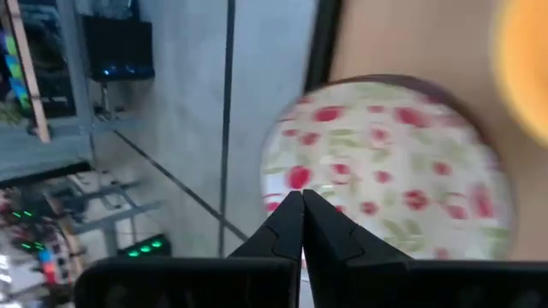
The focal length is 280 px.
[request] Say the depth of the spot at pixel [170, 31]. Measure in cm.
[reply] 203.7 centimetres.
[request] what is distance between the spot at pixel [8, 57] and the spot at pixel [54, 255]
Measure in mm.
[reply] 2268 millimetres.
